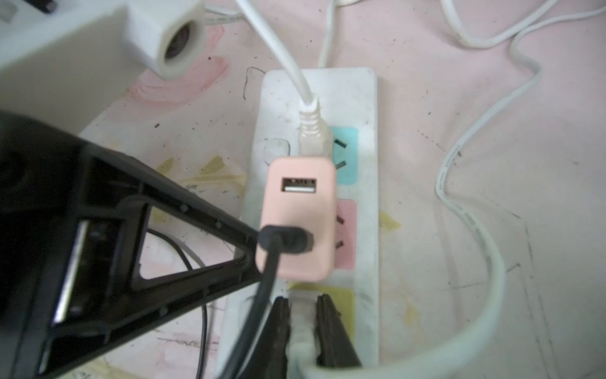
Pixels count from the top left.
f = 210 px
Out of the power strip at (x=367, y=229) and the spot at (x=391, y=176), which is closer in? Answer in JSON.
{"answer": "power strip at (x=367, y=229)"}
I need to know if the spot at (x=205, y=317) is closer than 8 in to the camera. Answer in JSON.
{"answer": true}
Check if the spot at (x=168, y=149) is closer to camera than the spot at (x=525, y=199). Answer in JSON.
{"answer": false}
Along the viewing direction, how far away is the spot at (x=468, y=310)? Use inches. Answer in JSON.
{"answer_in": 4.7}
Work out how far the spot at (x=205, y=317) is from the power strip at (x=367, y=229). Use inches. Answer in JSON.
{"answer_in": 4.5}
Kindly provide the distance between the spot at (x=391, y=176) and the spot at (x=525, y=199). Use inches. Answer in JSON.
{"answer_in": 3.2}
What depth would a depth sensor at the camera report for the spot at (x=195, y=324)? Use inches. Answer in JSON.
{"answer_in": 5.4}
How far does the spot at (x=170, y=126) lie from the point of view of this shot? Use inches. Answer in JSON.
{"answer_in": 7.2}
